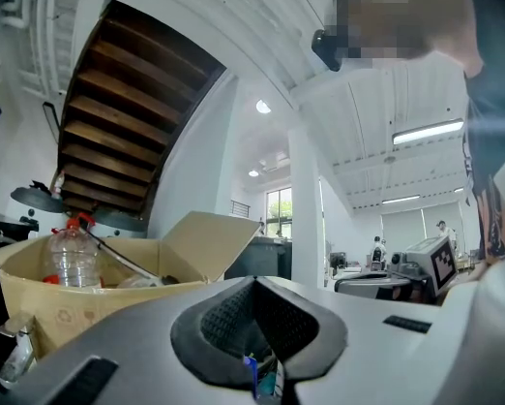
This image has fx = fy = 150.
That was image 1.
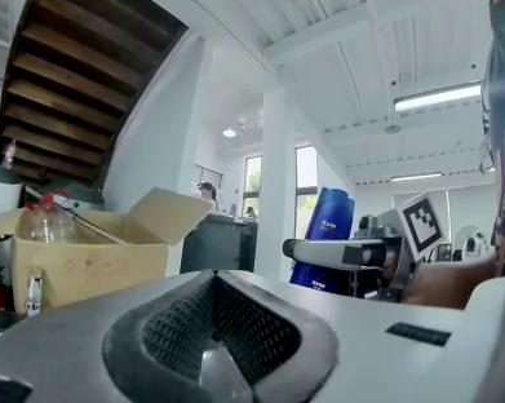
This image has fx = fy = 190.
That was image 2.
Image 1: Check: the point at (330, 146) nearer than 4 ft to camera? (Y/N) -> N
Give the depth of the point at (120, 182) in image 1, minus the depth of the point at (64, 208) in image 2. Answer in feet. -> 2.7 ft
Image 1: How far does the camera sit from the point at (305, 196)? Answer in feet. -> about 4.4 ft
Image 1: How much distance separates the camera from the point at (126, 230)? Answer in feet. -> about 3.2 ft
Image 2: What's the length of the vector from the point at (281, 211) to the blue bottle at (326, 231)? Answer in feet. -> about 4.5 ft
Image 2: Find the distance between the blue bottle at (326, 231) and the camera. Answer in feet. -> about 0.8 ft
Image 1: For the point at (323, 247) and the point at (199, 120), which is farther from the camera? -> the point at (199, 120)
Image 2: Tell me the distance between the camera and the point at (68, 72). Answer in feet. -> about 3.2 ft
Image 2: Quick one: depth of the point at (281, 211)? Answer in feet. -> about 5.3 ft
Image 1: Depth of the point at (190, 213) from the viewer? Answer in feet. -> about 2.8 ft
